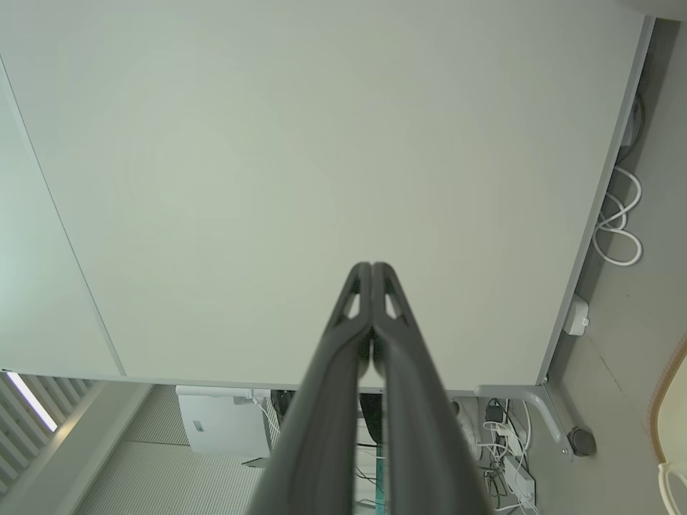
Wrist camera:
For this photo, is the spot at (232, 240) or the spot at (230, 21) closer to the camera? spot at (230, 21)
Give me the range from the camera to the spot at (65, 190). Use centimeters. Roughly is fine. 76
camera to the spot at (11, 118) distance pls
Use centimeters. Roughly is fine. 70
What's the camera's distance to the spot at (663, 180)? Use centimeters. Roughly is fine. 57
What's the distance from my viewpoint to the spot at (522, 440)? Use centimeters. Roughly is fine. 117
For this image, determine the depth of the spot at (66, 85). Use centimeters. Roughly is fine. 66
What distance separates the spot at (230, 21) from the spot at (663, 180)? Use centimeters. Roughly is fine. 81
